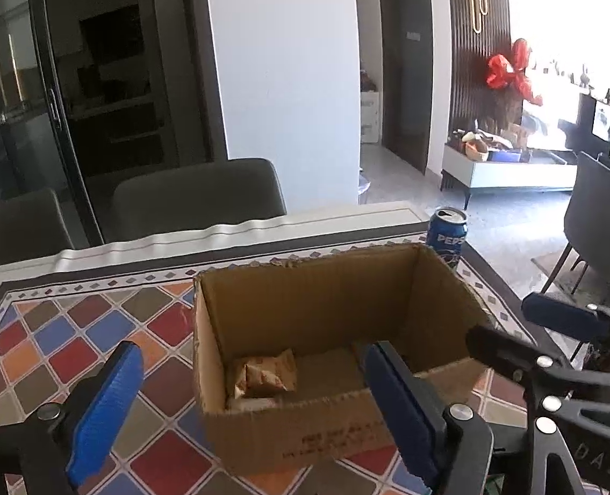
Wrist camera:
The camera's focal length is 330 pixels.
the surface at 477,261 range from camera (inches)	21.6
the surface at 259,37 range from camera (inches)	42.9
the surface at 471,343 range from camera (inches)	5.5
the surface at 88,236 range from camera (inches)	55.9
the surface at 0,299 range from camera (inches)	17.7
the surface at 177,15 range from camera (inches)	41.7
